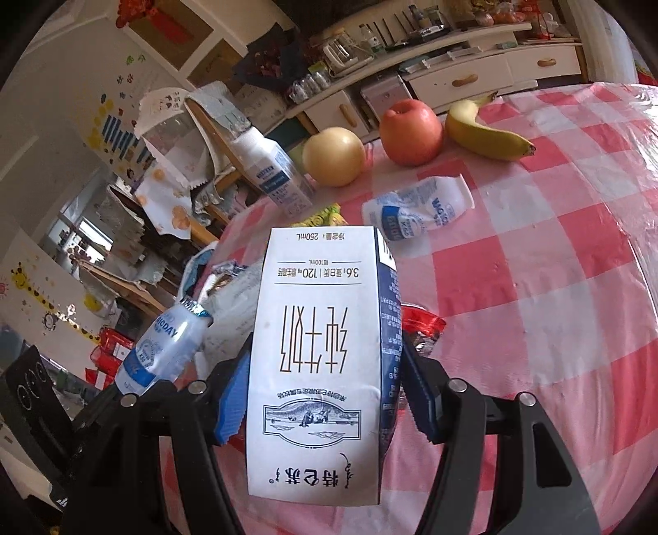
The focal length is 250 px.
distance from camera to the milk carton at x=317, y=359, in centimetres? 9.4 centimetres
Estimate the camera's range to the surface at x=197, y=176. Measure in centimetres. 117.2 centimetres
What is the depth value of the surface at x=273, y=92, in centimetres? 116.1 centimetres
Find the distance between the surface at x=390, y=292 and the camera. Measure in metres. 0.107 metres
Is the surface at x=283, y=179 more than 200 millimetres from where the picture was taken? Yes
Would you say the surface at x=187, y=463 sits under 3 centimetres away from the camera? No
